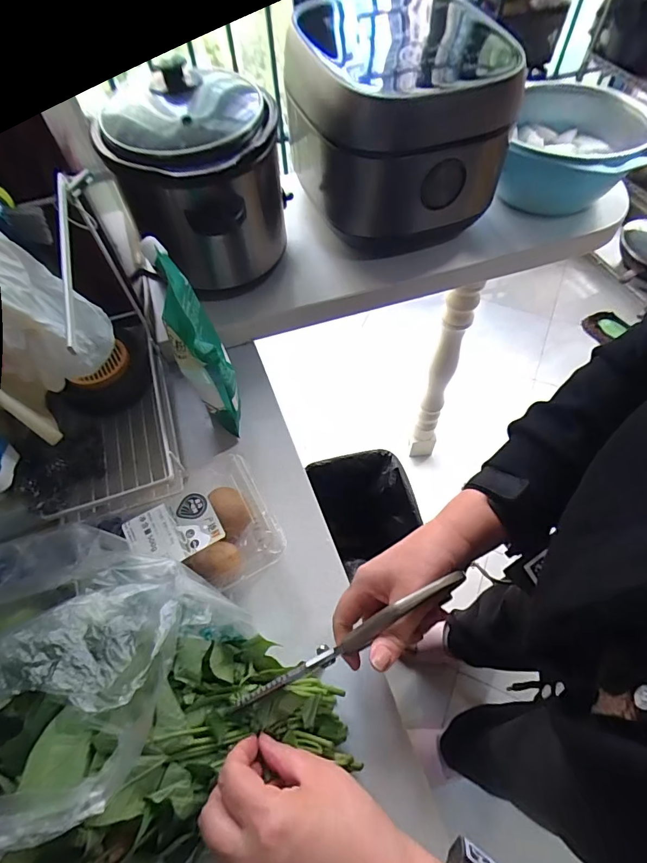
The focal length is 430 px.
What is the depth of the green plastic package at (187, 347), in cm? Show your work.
Edges: (141, 240), (239, 436)
Actual size ≈ 24.2 cm
Apparent size = sqrt((239 - 141)^2 + (436 - 240)^2) = 219 px
Distance = focal length * actual size / apparent size = 430 * 24.2 / 219 = 47.5 cm
